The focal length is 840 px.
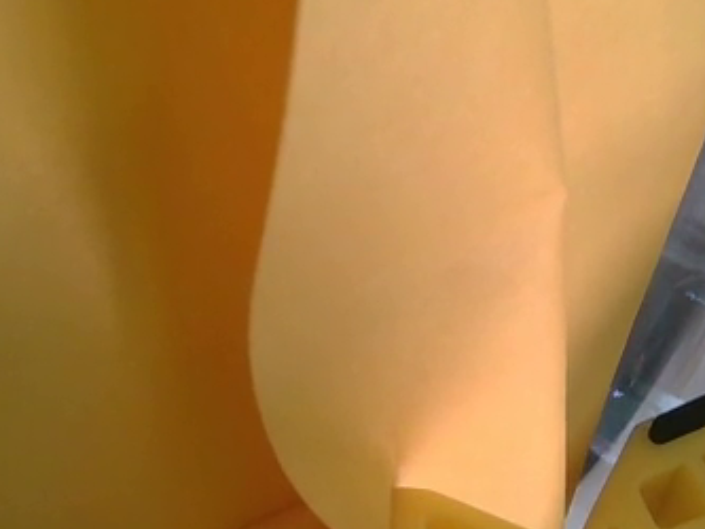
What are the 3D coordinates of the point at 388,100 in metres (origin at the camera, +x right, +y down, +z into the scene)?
(0.003, -0.013, 0.065)

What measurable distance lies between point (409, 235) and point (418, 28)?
0.019 meters

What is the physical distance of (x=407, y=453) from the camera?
88 mm

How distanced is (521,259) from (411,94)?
28 mm

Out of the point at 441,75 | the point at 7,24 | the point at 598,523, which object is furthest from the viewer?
the point at 598,523

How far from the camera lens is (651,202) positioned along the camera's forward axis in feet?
0.374

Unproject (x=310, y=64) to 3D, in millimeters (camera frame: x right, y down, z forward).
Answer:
(-3, -14, 59)

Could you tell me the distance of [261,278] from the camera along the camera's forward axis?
6.5cm

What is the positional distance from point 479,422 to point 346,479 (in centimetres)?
2.2

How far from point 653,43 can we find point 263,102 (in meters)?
0.056

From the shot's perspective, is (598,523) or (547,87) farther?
(598,523)

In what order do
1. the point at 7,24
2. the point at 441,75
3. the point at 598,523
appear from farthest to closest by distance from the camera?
the point at 598,523, the point at 441,75, the point at 7,24

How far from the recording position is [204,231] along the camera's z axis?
2.40 inches

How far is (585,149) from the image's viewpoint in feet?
0.303

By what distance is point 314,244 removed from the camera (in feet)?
0.220

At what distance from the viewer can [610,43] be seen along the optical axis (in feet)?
0.288

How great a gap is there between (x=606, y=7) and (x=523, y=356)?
4.0 centimetres

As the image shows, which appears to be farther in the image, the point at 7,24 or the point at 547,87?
the point at 547,87

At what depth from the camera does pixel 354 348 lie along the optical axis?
0.075 m

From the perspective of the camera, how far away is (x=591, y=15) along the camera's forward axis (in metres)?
0.083

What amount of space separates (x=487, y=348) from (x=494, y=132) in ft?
0.087

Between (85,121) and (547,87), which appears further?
(547,87)

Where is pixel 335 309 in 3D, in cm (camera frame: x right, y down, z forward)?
(-0.1, 0.4, 7.1)
